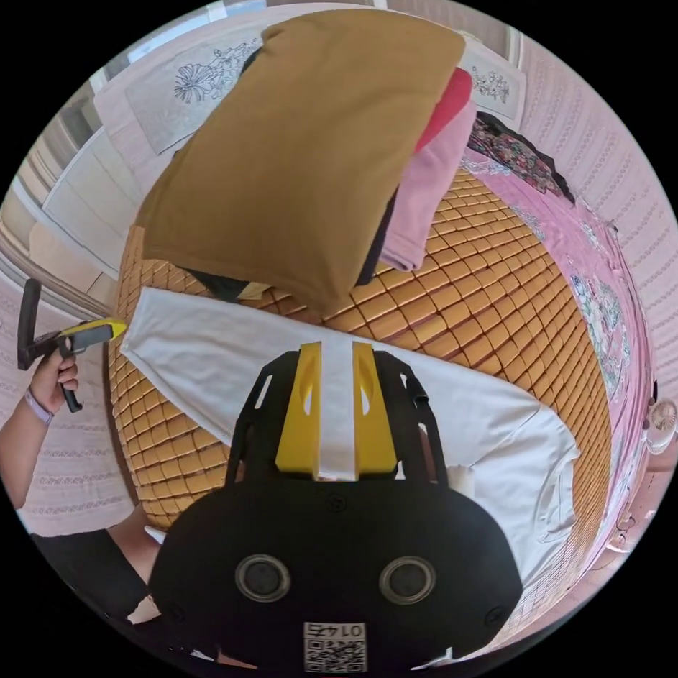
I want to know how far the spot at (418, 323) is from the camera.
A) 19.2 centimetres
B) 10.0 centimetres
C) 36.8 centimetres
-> A) 19.2 centimetres
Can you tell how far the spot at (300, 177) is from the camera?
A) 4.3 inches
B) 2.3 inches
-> A) 4.3 inches
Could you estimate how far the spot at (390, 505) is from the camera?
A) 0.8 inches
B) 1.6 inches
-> B) 1.6 inches
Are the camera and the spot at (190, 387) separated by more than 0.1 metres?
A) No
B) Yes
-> B) Yes
